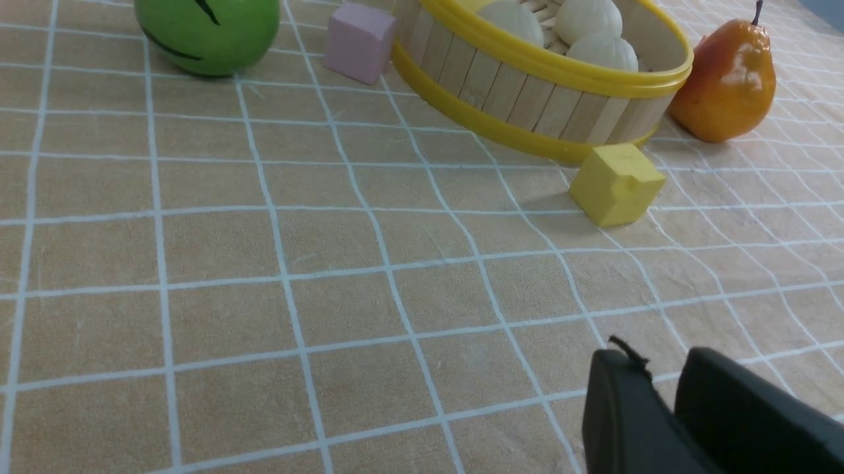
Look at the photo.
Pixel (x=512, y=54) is 2in above the table.
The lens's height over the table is 8in.
